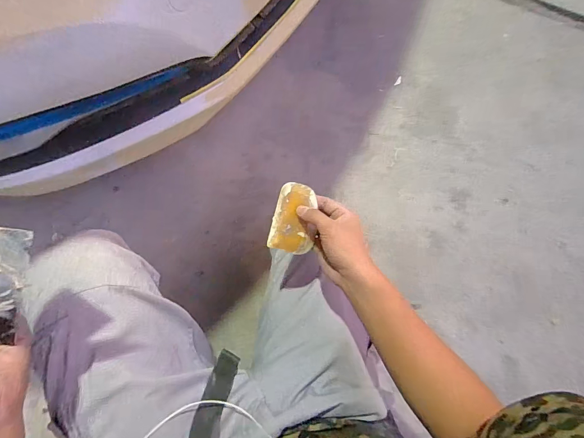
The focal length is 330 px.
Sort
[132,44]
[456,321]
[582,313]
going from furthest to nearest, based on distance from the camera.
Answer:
[582,313], [456,321], [132,44]

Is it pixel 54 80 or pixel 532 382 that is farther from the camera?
pixel 532 382

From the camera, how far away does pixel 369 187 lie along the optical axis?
0.872m

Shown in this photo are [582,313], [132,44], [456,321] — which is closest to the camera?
[132,44]

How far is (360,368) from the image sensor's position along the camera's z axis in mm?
499

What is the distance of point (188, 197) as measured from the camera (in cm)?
85.3

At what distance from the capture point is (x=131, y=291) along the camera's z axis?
43.4cm

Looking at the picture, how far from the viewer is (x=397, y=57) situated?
91.1 cm

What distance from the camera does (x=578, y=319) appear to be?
0.879 m

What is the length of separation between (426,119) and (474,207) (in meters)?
0.254

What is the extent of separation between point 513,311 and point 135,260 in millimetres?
838

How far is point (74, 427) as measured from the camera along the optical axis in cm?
36.5

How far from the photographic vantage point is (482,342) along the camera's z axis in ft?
2.508

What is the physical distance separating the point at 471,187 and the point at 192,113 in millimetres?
671

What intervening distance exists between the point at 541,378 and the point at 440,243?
0.395 m

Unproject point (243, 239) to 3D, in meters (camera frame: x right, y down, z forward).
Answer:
(-0.123, 0.052, 0.837)

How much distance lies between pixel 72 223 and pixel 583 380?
128.0 cm

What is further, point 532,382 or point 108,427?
point 532,382

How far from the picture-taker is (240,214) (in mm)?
844

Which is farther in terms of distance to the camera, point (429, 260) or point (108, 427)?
point (429, 260)

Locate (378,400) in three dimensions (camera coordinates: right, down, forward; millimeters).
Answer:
(131, 274, 501)

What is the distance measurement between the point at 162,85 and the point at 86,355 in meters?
0.430

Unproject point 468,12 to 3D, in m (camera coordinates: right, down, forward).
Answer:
(0.493, -0.578, 0.924)
